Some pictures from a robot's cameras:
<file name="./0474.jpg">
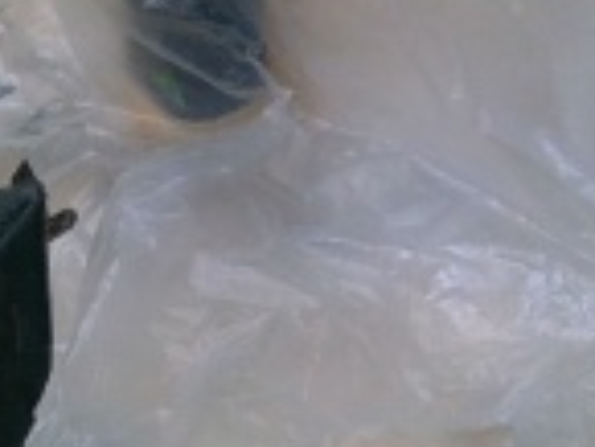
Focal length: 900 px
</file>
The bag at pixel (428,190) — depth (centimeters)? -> 24.8
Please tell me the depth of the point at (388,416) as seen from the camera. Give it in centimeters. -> 22.7
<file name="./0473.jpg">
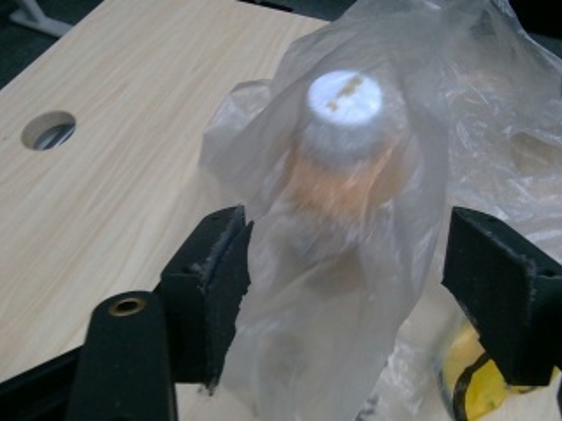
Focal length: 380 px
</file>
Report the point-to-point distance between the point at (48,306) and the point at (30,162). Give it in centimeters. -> 14.6
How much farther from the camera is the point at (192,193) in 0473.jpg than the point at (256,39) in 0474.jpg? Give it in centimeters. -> 8.6
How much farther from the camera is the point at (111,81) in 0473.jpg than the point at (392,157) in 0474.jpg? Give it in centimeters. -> 15.9
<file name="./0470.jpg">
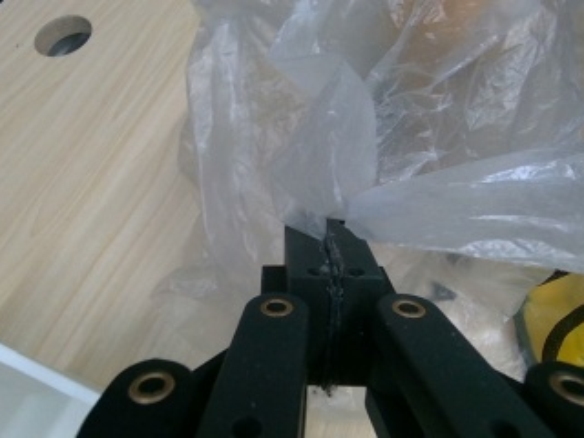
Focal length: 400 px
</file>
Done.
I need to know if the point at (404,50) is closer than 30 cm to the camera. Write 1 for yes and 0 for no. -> 1
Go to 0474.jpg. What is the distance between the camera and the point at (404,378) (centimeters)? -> 23.3
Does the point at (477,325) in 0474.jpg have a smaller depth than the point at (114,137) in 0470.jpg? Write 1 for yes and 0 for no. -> 1
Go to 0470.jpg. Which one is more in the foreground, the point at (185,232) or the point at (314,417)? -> point at (314,417)
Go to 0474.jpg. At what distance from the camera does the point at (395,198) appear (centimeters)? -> 25.1
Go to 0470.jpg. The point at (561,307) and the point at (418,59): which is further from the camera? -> point at (561,307)
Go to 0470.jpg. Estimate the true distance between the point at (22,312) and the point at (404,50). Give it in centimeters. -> 25.0
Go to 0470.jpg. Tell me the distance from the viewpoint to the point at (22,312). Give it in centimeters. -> 22.9
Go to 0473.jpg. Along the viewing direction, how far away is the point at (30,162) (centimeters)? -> 36.3
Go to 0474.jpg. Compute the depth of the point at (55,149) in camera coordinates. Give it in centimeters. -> 26.4
